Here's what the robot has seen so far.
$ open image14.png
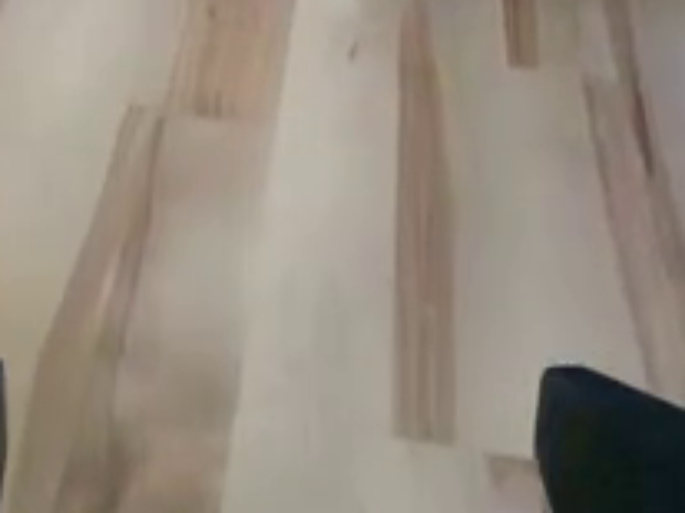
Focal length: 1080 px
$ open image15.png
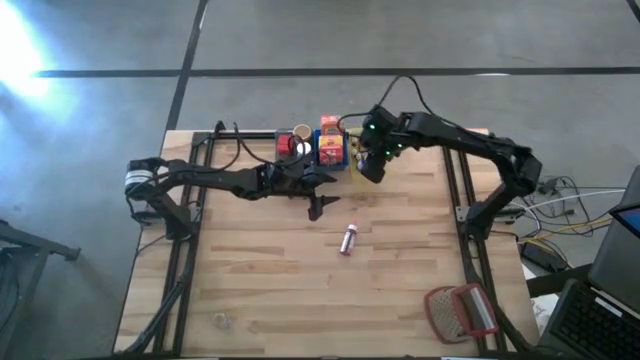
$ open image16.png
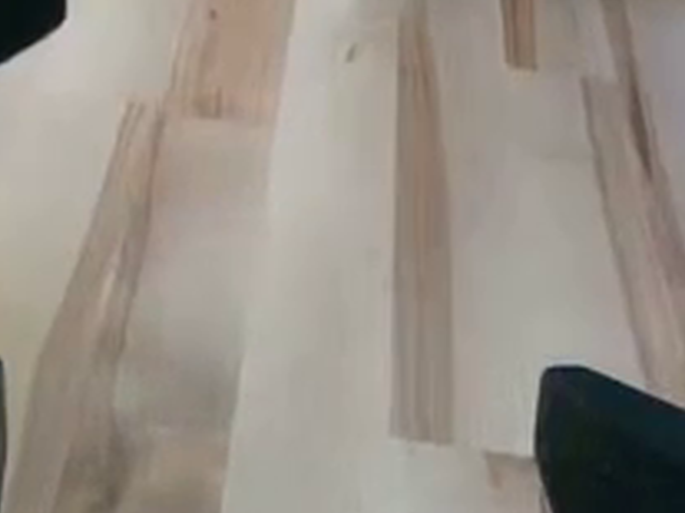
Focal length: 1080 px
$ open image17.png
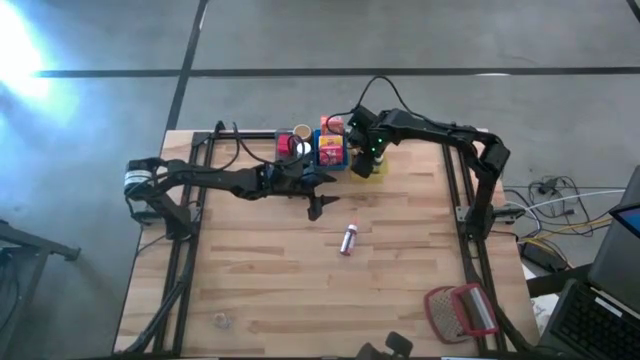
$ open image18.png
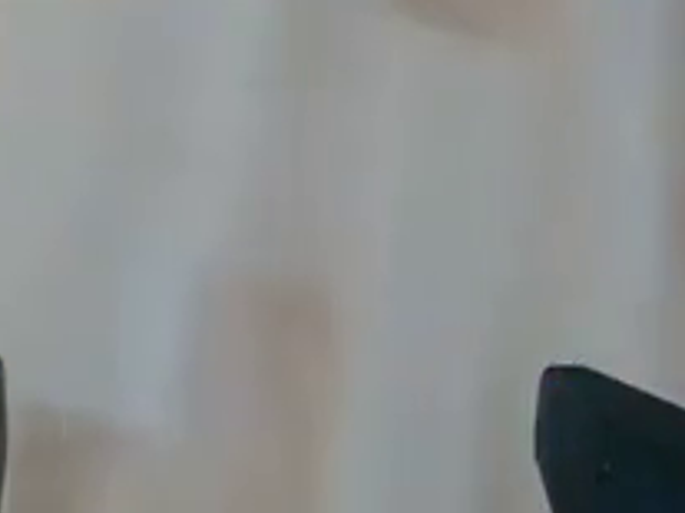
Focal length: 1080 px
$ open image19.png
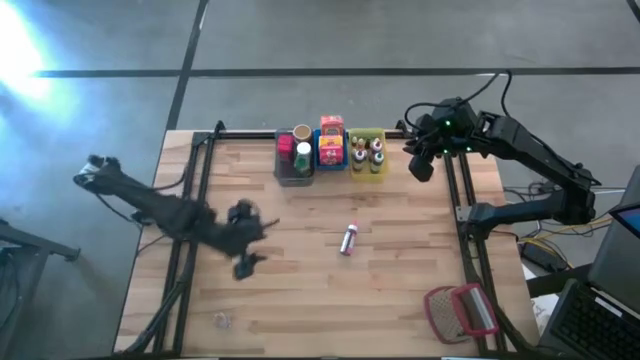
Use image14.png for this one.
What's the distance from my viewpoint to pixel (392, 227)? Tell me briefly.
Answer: Approximately 37.3 centimeters.
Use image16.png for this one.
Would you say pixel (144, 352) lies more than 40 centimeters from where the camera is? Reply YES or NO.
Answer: NO.
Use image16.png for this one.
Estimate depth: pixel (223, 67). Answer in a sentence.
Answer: That's 42.5 centimeters.
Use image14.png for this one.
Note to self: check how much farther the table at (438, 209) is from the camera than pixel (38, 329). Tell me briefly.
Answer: Looks like 6.2 centimeters.
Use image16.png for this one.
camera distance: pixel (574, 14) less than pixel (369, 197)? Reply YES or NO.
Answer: NO.
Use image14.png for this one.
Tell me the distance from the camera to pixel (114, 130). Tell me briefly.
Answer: 38.8 centimeters, roughly.
